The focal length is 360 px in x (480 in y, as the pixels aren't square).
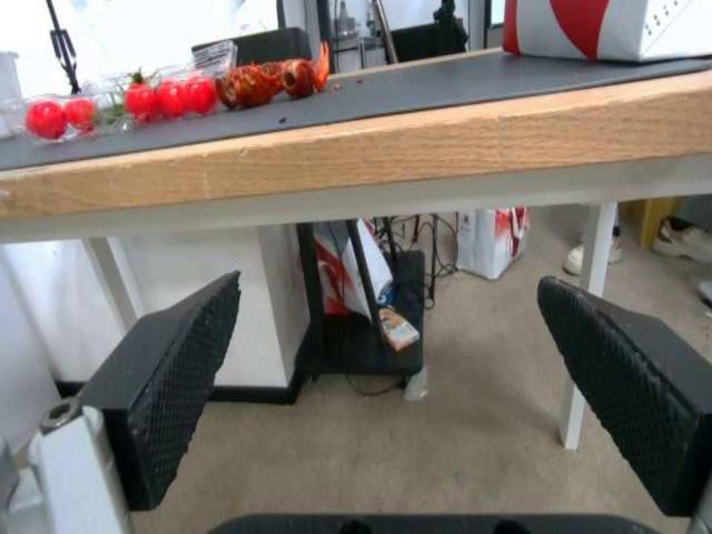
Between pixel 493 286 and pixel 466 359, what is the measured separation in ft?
1.370

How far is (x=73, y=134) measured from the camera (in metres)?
0.355

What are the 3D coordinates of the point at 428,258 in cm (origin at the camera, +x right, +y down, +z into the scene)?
(34.1, -3.7, 177.6)

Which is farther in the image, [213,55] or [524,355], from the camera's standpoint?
[524,355]

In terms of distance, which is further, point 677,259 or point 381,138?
point 677,259

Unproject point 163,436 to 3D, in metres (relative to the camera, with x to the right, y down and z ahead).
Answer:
(-0.042, 0.027, 0.077)

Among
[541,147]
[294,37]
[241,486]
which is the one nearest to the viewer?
[541,147]

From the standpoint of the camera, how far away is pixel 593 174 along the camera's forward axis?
17.6 centimetres

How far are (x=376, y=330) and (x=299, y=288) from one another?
300 millimetres

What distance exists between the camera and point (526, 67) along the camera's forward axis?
0.307 m

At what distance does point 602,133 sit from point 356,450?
3.319ft

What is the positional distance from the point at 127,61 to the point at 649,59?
1.051 meters

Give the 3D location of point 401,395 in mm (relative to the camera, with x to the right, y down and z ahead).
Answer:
(140, 314, 1188)

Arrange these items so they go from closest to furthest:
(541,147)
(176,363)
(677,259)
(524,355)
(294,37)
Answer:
(176,363), (541,147), (294,37), (524,355), (677,259)

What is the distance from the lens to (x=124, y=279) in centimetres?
114.4

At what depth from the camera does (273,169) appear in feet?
0.659

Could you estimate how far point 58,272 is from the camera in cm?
121.2

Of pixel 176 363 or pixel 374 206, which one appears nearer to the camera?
pixel 176 363

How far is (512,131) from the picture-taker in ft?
0.565

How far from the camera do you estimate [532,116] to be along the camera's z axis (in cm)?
16.9

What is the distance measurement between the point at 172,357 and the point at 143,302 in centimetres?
130.4

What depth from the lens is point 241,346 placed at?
3.926 feet

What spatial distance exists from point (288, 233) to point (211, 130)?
963 mm
